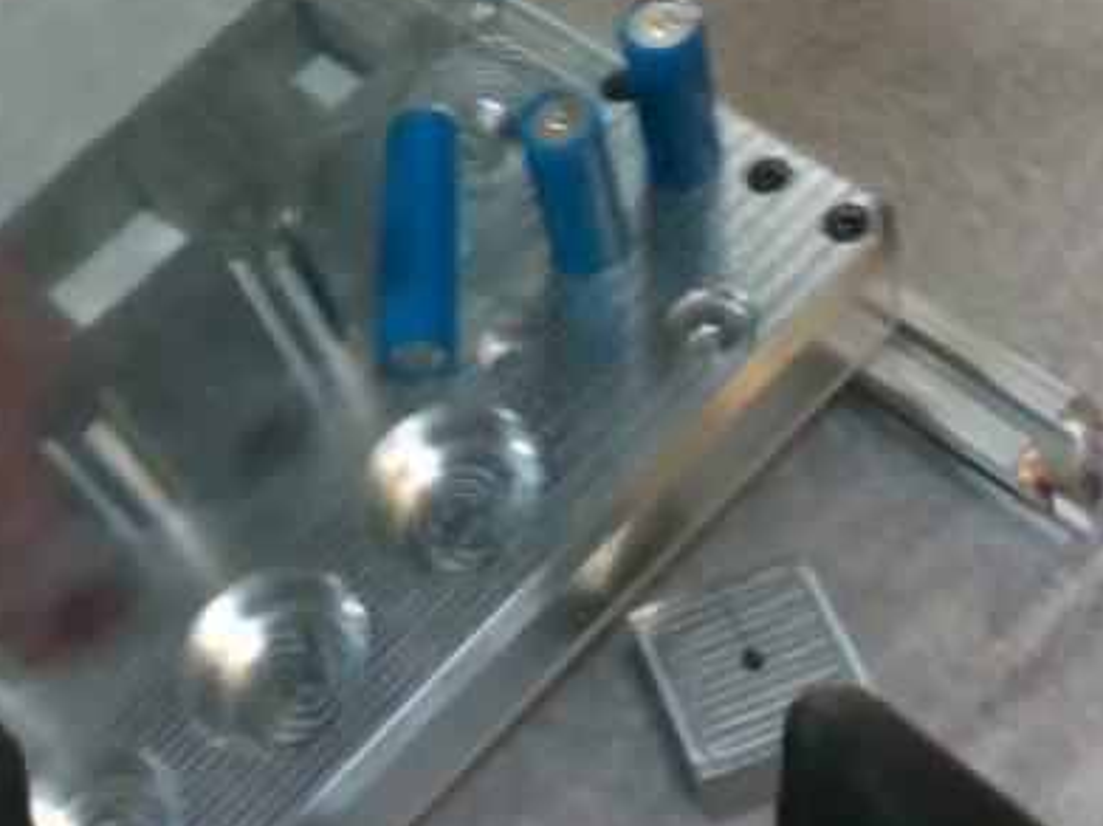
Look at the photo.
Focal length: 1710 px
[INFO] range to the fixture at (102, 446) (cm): 36.1
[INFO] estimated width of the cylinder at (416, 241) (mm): 17
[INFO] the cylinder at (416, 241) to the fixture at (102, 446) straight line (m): 0.086
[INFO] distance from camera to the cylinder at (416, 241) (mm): 390
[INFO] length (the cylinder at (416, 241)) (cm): 6.7
